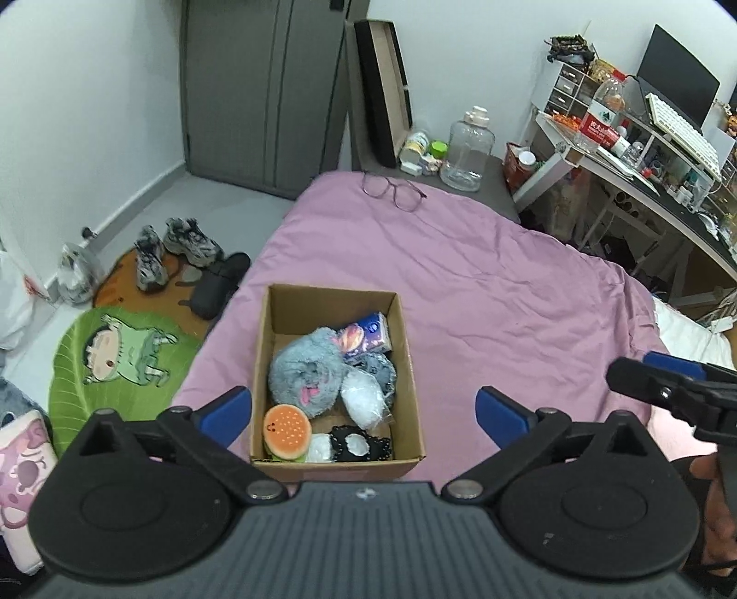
Is point (285, 110) or point (599, 299) the nearer one? -> point (599, 299)
From the camera's point of view, which is nearer: point (241, 36) or point (213, 112)? -> point (241, 36)
Measure how much further back point (312, 168) is relative to point (631, 146). Give it in centimetres. Round it. -> 65
Estimate depth: point (307, 153). Give it in centimetres. Round it. -> 129
